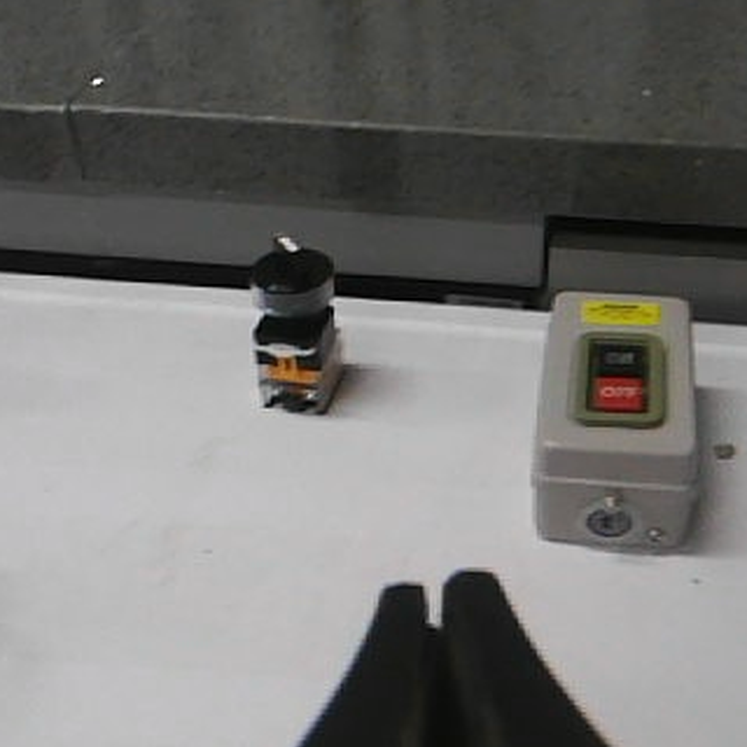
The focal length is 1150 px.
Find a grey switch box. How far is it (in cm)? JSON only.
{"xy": [615, 472], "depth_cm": 40.7}
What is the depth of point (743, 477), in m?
0.461
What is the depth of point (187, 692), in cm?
38.5
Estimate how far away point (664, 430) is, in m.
0.411
